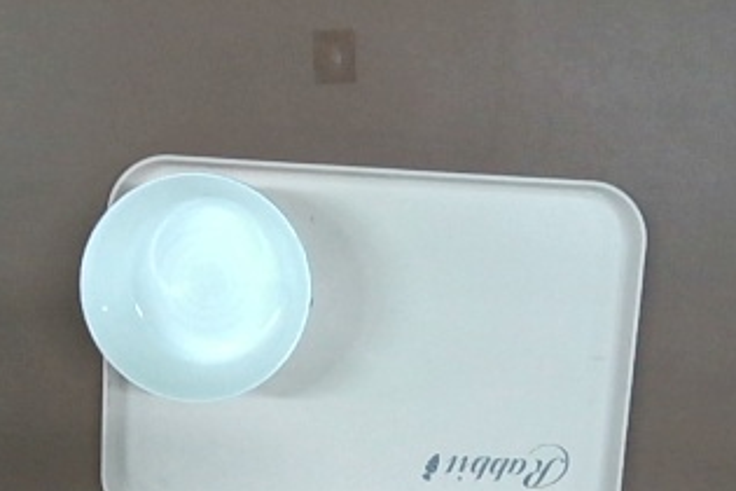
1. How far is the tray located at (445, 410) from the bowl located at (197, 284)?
The distance of the tray located at (445, 410) from the bowl located at (197, 284) is about 16.2 centimetres.
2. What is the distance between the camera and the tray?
The scene depth at the tray is 53.5 centimetres.
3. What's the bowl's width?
The bowl is approximately 11.9 centimetres in width.
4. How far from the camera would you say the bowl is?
In this image, the depth of the bowl is roughly 50.7 centimetres.
